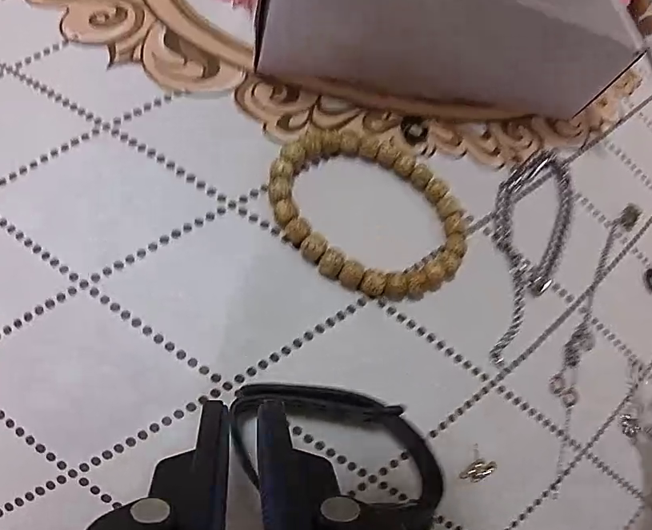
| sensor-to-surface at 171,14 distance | 210 mm |
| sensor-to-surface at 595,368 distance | 210 mm |
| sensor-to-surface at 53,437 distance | 143 mm |
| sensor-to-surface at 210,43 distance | 209 mm |
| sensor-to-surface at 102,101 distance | 187 mm |
